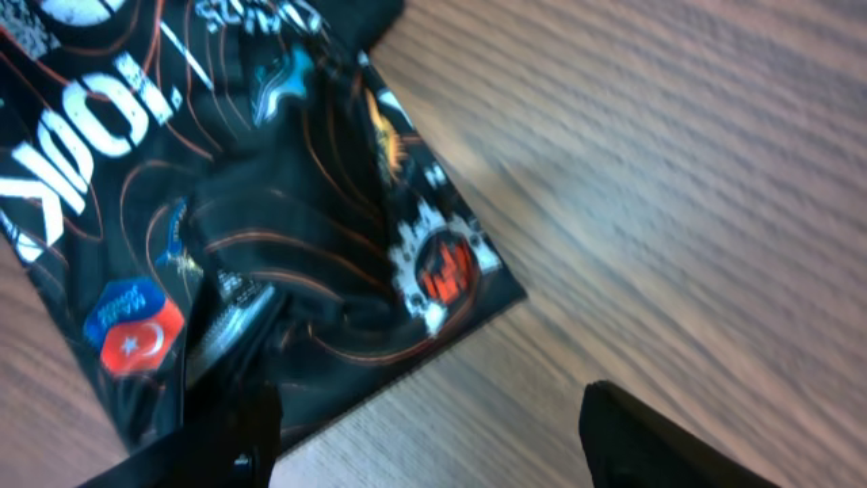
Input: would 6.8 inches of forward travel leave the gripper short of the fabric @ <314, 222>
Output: No
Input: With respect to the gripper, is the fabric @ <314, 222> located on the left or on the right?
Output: left
